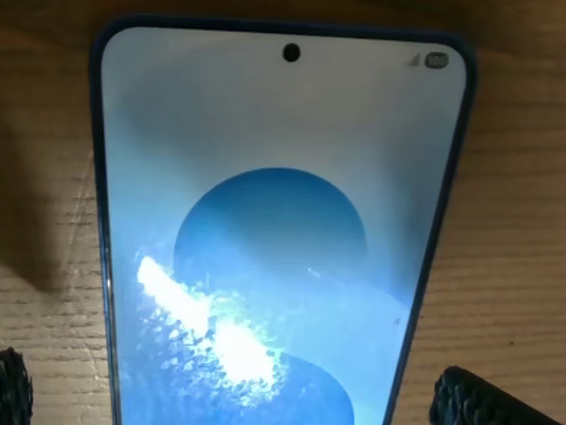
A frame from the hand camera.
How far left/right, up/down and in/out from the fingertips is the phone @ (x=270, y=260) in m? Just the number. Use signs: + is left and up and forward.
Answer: (-0.010, +0.020, +0.022)
